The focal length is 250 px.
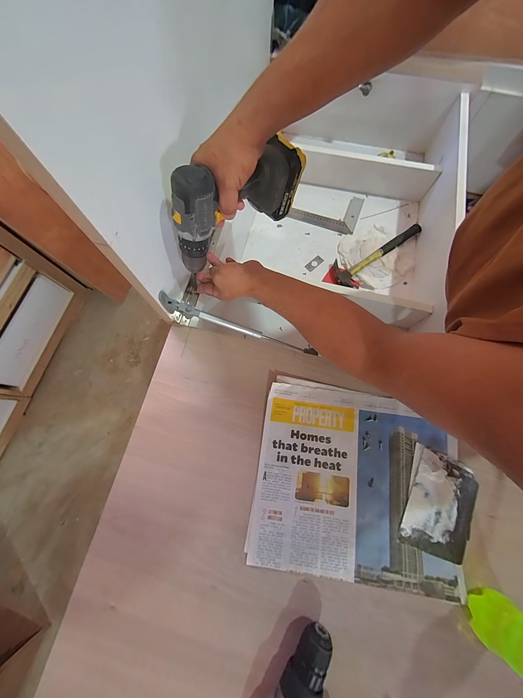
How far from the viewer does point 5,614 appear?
99.1 cm

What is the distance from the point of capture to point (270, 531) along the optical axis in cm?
37.4

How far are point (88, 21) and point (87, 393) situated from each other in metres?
1.236

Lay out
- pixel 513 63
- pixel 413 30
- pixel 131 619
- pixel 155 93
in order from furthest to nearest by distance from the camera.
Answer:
pixel 513 63 > pixel 155 93 > pixel 131 619 > pixel 413 30

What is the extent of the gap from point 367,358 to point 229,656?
43.9 centimetres

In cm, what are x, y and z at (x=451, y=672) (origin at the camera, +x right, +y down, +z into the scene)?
(25.1, 42.8, 33.0)

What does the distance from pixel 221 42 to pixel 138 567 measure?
107.4 centimetres

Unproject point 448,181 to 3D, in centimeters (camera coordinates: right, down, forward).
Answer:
(49.9, -44.6, 66.5)

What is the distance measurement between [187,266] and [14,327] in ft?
3.861

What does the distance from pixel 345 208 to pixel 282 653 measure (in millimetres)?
958

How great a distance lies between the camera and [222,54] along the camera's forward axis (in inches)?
24.11

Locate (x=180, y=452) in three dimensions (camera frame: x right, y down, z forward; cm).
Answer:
(-13.4, 17.1, 41.1)

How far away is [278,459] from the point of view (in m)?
0.404

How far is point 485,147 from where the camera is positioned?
1269mm

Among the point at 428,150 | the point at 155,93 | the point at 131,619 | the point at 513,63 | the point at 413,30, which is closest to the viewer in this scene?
the point at 413,30

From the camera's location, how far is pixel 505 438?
0.527 ft

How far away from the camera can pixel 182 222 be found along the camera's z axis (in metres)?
0.348

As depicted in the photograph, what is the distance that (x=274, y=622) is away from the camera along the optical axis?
34.6cm

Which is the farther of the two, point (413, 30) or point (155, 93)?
point (155, 93)

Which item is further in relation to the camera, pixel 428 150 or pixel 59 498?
pixel 59 498

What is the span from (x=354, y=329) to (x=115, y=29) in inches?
27.63

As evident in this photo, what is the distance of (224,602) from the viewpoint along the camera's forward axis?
0.353 m
